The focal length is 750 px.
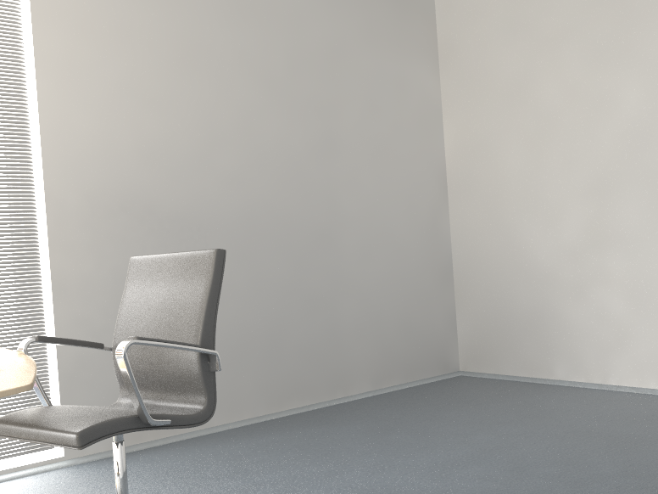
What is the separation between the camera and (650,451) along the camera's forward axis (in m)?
3.39

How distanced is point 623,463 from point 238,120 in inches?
115

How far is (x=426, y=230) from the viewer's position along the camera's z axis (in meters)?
5.72

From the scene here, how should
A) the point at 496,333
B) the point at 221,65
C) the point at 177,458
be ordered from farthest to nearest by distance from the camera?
1. the point at 496,333
2. the point at 221,65
3. the point at 177,458

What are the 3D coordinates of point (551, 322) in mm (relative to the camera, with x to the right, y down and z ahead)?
(1550, 523, 5193)

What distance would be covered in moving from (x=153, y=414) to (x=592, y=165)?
3.55 m

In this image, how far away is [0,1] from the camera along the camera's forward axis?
393 centimetres

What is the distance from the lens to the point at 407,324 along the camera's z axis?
5.53 meters

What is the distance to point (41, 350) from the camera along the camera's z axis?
3947mm

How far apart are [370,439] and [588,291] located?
1.93 meters

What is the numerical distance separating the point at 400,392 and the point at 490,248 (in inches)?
50.0

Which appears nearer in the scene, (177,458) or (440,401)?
(177,458)

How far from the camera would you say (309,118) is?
16.6 feet

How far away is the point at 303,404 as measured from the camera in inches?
193

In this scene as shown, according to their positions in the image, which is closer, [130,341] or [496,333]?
[130,341]

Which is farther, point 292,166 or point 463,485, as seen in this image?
point 292,166

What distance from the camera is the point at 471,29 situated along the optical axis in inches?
222

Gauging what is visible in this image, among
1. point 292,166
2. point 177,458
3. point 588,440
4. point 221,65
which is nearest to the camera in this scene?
point 588,440

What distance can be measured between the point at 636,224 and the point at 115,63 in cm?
326

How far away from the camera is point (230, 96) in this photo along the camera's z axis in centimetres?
468

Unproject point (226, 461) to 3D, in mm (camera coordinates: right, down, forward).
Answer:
(-515, 1080, 3774)

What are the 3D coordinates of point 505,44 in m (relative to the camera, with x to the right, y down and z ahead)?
(1.27, -1.45, 5.40)

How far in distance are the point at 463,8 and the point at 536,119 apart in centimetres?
111
